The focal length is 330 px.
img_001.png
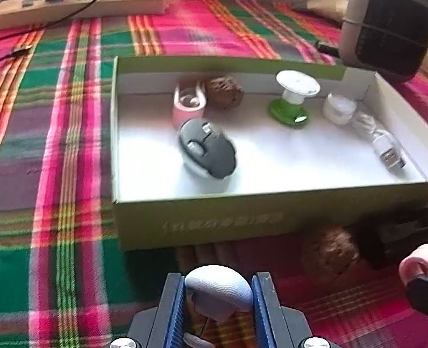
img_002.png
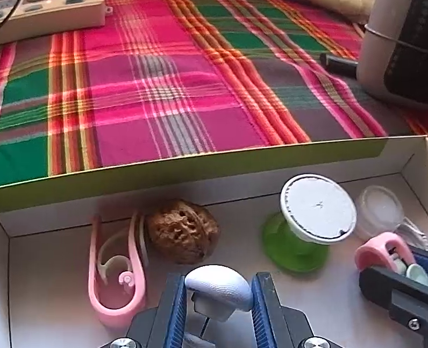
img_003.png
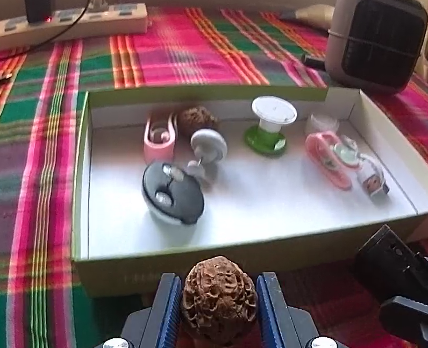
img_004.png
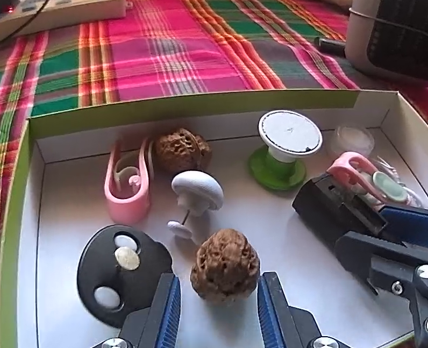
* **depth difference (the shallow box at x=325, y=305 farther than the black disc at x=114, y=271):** 22 mm
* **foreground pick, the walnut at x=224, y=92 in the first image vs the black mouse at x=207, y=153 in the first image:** the black mouse
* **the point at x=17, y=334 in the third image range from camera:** 131 mm
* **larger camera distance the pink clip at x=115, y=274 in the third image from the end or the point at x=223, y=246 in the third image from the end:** the point at x=223, y=246 in the third image from the end
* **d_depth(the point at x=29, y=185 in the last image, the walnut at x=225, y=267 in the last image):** 28 mm
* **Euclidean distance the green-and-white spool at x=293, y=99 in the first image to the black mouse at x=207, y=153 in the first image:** 97 mm
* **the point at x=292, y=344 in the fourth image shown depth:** 75 mm
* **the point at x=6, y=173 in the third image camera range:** 207 mm
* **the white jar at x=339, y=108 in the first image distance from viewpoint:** 259 mm
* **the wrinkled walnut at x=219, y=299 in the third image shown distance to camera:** 97 mm
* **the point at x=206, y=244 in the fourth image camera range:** 129 mm
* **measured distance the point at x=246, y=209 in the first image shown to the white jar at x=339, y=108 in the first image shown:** 158 mm
